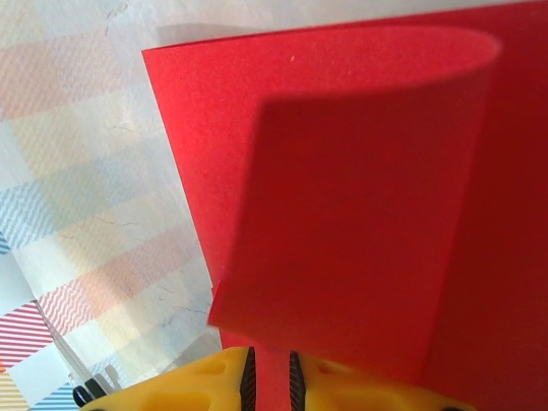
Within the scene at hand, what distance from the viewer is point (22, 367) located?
59.9 cm

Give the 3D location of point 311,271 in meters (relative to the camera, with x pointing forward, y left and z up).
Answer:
(0.074, -0.007, -0.012)

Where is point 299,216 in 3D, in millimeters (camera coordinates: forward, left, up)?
(71, -4, -2)

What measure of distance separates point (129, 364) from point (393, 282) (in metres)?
0.241

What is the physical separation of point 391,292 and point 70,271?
257mm

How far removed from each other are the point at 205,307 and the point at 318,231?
68 millimetres

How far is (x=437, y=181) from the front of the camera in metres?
0.052

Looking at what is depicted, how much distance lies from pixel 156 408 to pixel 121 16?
0.267ft

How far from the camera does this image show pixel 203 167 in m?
0.086

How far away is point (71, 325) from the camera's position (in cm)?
39.0

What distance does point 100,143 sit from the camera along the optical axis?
0.427 feet

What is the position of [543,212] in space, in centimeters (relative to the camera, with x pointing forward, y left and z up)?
(4.5, -3.0, -0.1)

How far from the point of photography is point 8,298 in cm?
56.6

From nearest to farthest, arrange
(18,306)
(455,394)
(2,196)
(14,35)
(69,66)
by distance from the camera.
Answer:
(455,394)
(69,66)
(14,35)
(2,196)
(18,306)

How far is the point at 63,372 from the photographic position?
646 mm

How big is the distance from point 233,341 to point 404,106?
0.257 ft

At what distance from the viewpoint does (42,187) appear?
0.725 feet

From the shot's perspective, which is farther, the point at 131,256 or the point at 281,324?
the point at 131,256

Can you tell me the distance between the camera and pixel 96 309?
0.854ft

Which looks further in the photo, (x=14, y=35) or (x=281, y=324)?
(x=14, y=35)

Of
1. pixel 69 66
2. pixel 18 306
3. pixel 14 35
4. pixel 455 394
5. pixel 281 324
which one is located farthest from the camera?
pixel 18 306

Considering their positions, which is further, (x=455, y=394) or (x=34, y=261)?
(x=34, y=261)

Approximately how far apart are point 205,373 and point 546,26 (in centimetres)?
7.3
